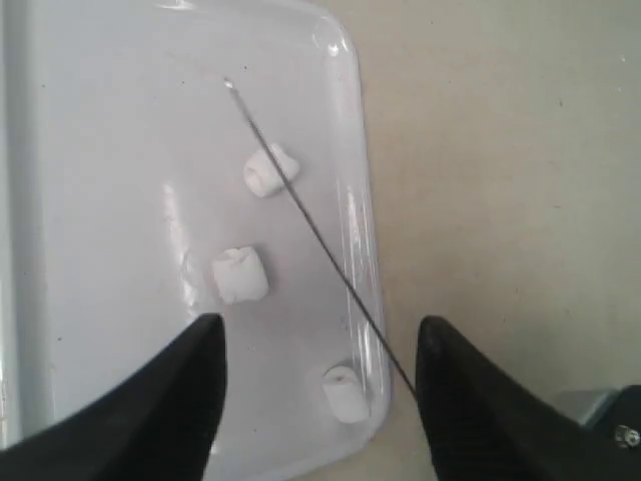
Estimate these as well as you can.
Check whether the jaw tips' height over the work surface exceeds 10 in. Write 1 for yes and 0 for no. 0
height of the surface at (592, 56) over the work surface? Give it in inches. approximately 0.0 in
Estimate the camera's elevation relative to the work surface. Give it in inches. approximately 9.2 in
